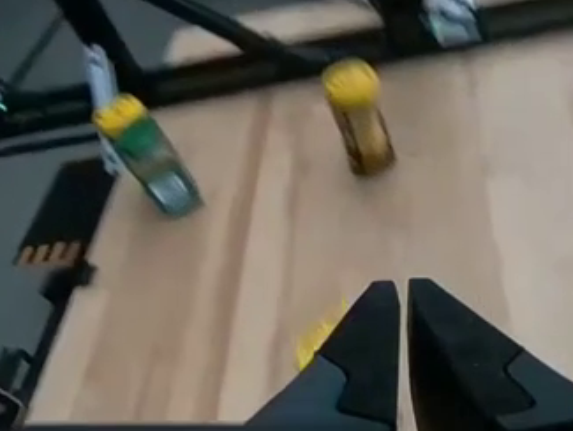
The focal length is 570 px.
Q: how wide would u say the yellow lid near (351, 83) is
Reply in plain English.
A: The yellow lid near (351, 83) measures 2.0in across.
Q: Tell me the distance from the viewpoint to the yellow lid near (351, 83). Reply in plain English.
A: Relative to the camera, the yellow lid near (351, 83) sits at a depth of 20.1in.
